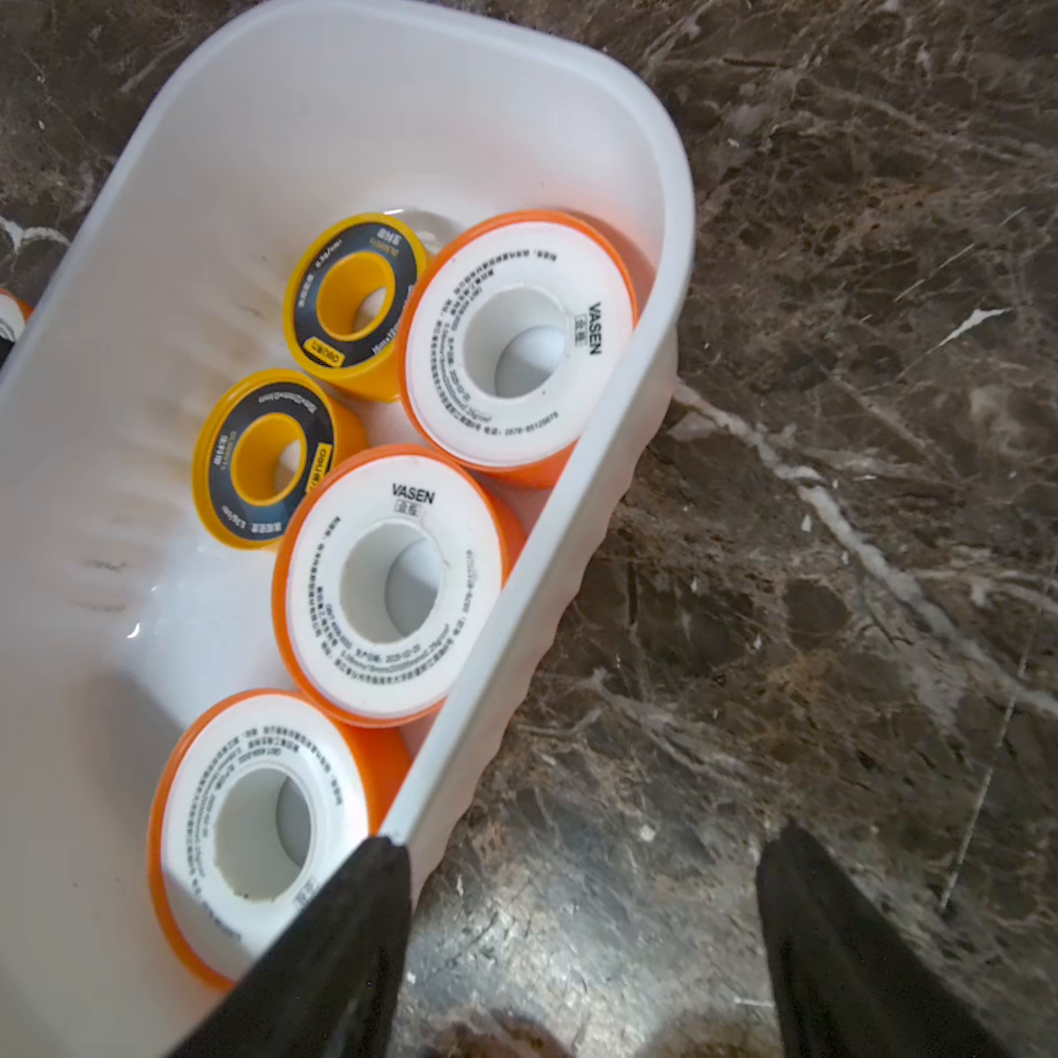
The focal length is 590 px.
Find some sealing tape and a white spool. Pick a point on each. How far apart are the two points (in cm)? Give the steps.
Sealing tape: at (278, 787), depth ≈ 17.2 cm
White spool: at (525, 314), depth ≈ 17.3 cm
Difference in the image plane ≈ 14.7 cm
Depth difference = 17.3 - 17.2 = 0.1 cm
Distance = sqrt(difference in the image plane^2 + depth difference^2) = sqrt(14.7^2 + 0.1^2) = 14.7 cm
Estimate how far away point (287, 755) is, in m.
0.163
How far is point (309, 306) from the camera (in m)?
0.194
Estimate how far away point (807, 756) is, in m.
0.152
